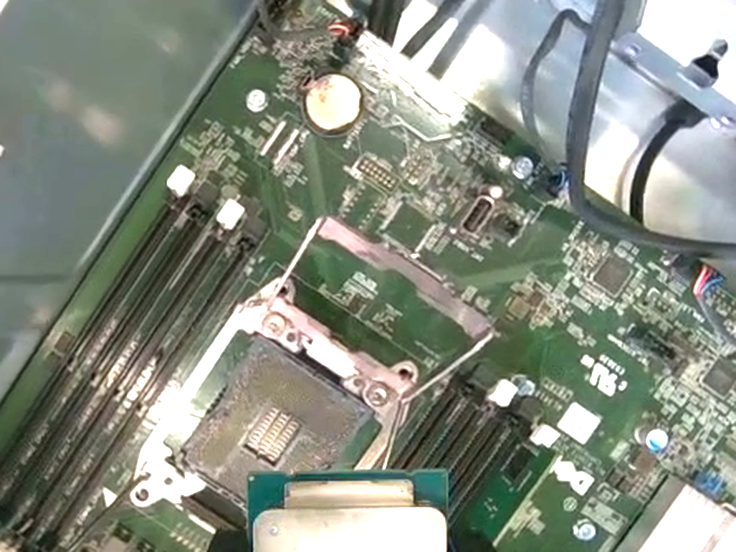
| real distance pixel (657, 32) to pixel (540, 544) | 7.3 in |
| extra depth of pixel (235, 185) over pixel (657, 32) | 2.8 in |
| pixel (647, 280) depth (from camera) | 10.2 in |
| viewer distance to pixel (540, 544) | 10.1 in |
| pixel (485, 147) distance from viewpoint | 9.9 in |
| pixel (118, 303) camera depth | 9.3 in |
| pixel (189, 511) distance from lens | 9.2 in |
